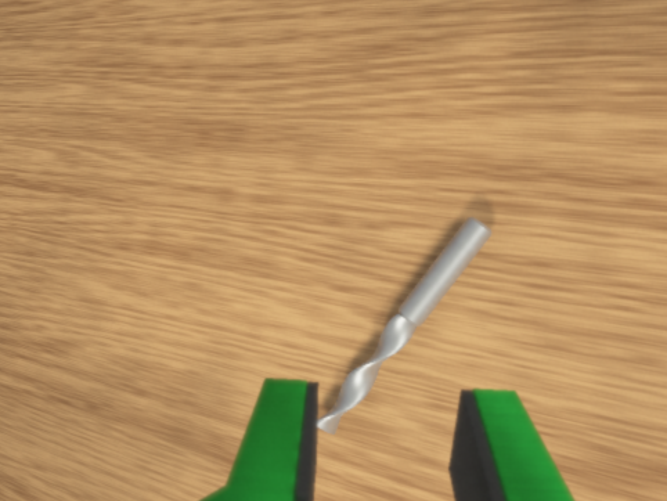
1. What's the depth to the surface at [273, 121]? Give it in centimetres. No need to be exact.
It's about 24 cm away.
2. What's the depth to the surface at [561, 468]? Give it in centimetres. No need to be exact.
It's about 18 cm away.
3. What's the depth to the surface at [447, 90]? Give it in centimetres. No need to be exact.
It's about 22 cm away.
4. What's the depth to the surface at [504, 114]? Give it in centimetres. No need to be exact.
It's about 21 cm away.
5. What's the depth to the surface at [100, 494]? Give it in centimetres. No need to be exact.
It's about 25 cm away.
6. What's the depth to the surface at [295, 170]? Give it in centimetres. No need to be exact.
It's about 24 cm away.
